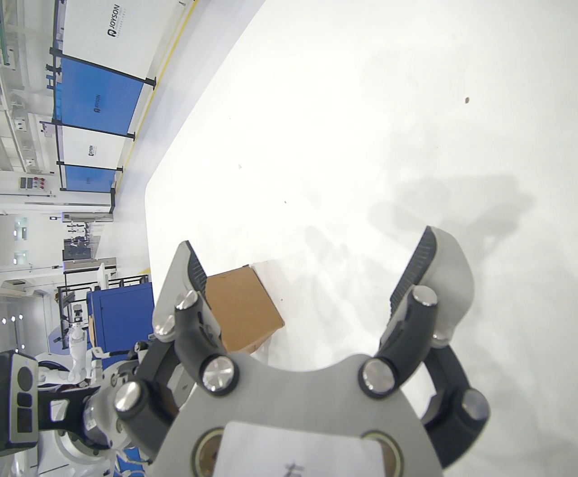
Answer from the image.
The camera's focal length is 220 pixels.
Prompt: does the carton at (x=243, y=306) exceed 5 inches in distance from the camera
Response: Yep

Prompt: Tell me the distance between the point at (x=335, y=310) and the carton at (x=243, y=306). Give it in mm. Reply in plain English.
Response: The real-world distance between the point at (x=335, y=310) and the carton at (x=243, y=306) is approximately 97 millimetres.

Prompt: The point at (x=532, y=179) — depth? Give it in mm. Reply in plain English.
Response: The z-distance from the camera to the point at (x=532, y=179) is 111 millimetres.

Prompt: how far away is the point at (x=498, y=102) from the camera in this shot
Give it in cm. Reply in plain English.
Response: The camera sees the point at (x=498, y=102) at a depth of 12.0 centimetres.

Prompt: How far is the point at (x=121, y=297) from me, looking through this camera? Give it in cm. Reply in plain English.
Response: The camera is separated from the point at (x=121, y=297) by 99.2 centimetres.

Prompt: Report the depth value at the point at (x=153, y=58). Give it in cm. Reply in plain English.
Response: Relative to the camera, the point at (x=153, y=58) sits at a depth of 281.3 centimetres.

